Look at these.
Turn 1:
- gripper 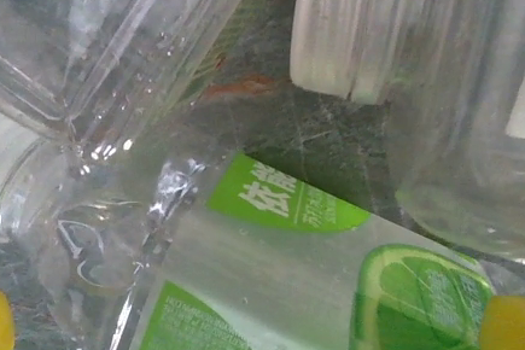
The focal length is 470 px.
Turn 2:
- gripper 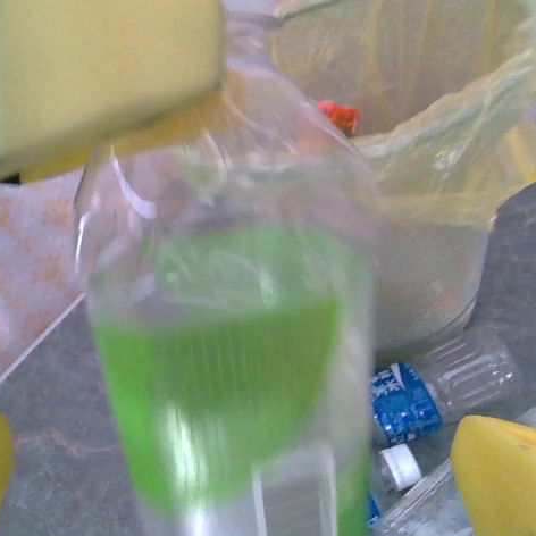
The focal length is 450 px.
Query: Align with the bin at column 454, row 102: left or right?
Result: Right.
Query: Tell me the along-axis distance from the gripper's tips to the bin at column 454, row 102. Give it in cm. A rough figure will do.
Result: About 17 cm.
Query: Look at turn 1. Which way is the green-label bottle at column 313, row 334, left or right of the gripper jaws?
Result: Right.
